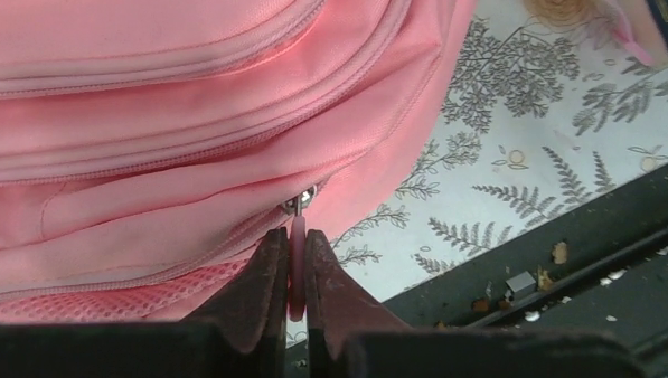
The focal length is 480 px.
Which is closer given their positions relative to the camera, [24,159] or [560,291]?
[24,159]

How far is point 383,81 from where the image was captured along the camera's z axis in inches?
6.38

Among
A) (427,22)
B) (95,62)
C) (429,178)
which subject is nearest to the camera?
(95,62)

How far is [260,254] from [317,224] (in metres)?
0.062

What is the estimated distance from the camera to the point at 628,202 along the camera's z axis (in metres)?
0.269

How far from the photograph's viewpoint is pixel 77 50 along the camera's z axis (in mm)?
143

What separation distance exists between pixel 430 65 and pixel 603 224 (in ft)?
0.537

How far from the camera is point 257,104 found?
0.506 feet

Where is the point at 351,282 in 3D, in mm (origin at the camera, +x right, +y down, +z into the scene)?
(3, 19, 99)

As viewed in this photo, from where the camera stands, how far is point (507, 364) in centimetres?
3.4

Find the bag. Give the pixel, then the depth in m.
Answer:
(110, 73), 0.146 m

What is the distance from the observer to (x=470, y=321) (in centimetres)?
26.6

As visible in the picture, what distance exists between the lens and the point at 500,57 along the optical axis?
254mm

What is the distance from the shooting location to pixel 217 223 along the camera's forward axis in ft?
0.517

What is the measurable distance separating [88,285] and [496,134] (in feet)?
0.666

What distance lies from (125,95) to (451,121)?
16.3cm

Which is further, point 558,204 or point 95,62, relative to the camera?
point 558,204

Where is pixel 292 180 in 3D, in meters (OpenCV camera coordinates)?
(-0.014, -0.003, 0.158)
